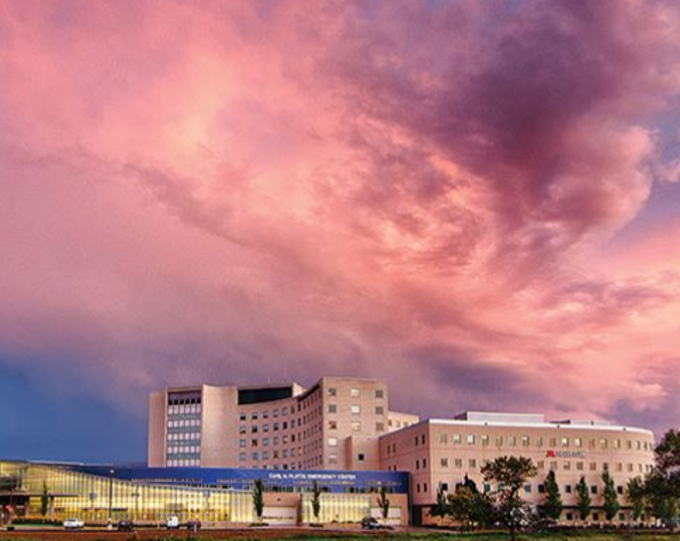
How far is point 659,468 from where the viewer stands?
76.0 metres

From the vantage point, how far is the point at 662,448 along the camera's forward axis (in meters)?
76.2

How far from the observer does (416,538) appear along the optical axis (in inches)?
3076

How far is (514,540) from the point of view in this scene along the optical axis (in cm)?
7570
